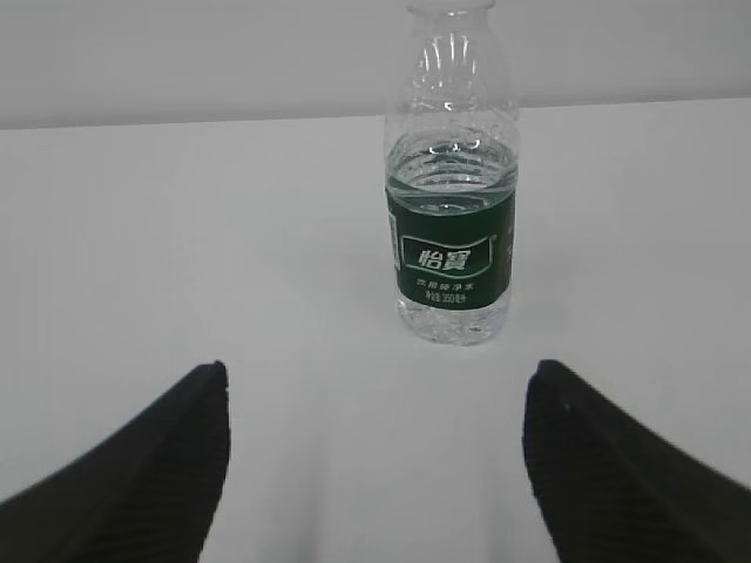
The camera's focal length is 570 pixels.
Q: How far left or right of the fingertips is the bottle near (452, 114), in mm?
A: right: 35 mm
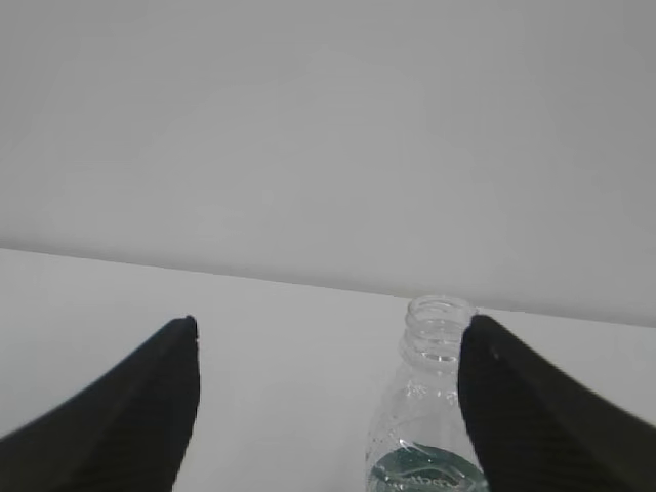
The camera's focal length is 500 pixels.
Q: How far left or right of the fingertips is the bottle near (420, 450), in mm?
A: right: 40 mm
